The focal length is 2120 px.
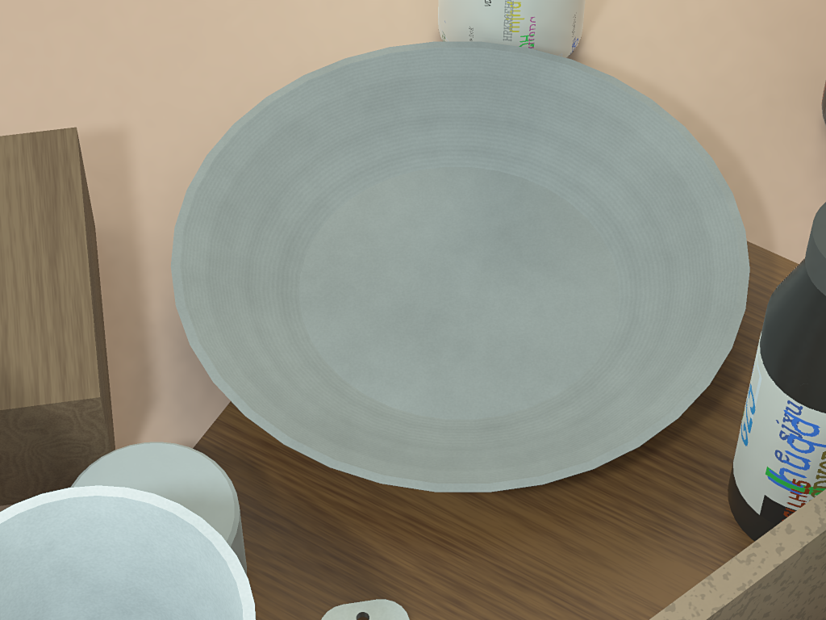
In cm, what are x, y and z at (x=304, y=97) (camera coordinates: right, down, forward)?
(-3.7, -7.3, 72.9)

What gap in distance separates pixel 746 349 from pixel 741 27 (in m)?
0.15

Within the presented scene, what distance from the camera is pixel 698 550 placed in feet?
2.12

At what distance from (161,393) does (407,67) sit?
0.485ft

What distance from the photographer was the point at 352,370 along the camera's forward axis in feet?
2.24

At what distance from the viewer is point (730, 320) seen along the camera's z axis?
0.67 meters

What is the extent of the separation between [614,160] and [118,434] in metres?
0.19

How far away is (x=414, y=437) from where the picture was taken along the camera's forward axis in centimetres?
66.0

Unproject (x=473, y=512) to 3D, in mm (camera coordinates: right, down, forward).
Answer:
(19, 62, 654)

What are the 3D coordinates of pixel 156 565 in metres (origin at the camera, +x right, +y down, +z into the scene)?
(-0.067, 0.066, 0.551)

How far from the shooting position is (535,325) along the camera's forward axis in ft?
2.27

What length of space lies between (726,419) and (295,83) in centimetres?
18.8

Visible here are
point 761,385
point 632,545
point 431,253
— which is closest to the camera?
point 761,385

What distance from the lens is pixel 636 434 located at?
642 mm

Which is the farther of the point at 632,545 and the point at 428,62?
the point at 428,62

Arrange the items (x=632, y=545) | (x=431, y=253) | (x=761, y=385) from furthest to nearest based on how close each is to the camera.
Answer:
(x=431, y=253)
(x=632, y=545)
(x=761, y=385)

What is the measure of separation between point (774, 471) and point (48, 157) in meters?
0.25

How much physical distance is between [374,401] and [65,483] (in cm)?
10.0

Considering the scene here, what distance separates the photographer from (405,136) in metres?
0.74

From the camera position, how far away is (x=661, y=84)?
76.5 cm

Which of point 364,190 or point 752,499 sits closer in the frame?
point 752,499

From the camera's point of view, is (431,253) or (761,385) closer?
(761,385)

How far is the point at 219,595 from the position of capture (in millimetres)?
537
